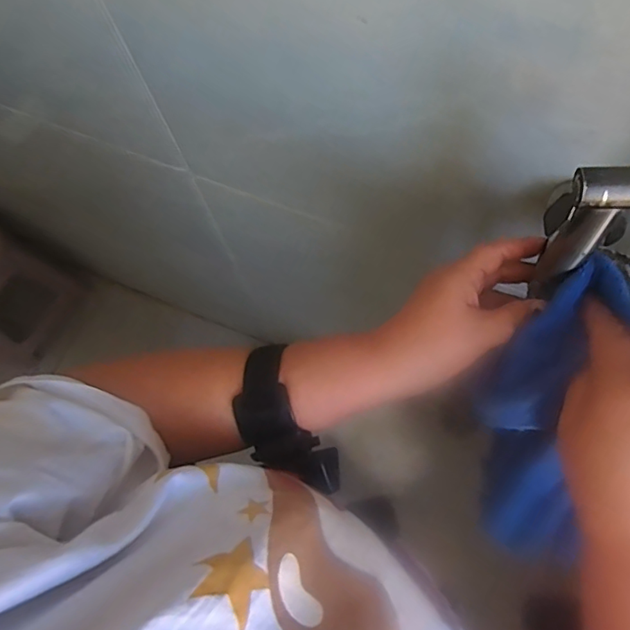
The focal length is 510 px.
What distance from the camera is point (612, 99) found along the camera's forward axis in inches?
11.25

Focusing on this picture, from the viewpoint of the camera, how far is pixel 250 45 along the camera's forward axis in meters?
0.405

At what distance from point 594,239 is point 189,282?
114.9 cm

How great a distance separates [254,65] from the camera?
423 mm

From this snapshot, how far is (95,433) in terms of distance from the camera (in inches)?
11.04

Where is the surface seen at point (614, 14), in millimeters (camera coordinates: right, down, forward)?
(155, -155, 240)

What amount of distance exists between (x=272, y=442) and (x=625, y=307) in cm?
23.8

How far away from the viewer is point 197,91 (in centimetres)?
47.7

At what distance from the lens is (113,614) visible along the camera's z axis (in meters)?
0.192

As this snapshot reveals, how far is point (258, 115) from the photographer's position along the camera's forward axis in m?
0.467

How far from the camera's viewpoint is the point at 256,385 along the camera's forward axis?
0.330 metres

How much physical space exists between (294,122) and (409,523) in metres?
0.810

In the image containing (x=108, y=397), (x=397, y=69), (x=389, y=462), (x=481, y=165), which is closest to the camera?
(x=108, y=397)

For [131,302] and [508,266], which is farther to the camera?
[131,302]

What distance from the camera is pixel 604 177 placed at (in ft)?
0.783

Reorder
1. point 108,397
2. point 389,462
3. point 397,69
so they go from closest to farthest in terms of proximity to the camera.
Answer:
point 108,397, point 397,69, point 389,462

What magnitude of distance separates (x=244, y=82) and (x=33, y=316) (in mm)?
980

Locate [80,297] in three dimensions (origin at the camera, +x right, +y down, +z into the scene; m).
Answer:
(-0.546, -0.047, 1.273)

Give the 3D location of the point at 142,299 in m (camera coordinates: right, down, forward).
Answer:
(-0.429, -0.043, 1.343)

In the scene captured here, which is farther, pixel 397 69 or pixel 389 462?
pixel 389 462

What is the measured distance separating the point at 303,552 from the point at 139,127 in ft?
1.656

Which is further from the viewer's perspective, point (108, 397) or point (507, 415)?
point (507, 415)

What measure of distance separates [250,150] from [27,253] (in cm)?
84.5
